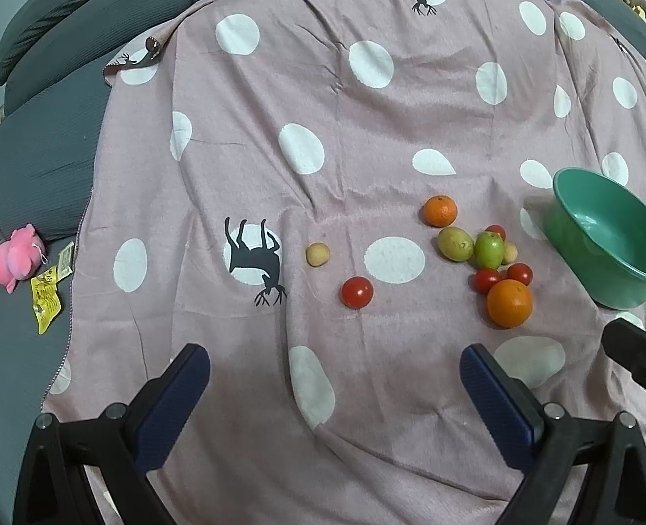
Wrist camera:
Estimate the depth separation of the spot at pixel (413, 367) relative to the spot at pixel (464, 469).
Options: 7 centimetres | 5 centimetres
7 centimetres

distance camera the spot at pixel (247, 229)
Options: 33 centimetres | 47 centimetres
33 centimetres

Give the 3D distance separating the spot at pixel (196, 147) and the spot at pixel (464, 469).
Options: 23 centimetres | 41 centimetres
41 centimetres

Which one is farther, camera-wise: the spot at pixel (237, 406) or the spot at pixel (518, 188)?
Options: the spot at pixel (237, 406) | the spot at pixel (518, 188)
the spot at pixel (518, 188)

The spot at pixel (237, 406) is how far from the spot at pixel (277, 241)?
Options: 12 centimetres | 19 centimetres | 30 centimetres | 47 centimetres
19 centimetres

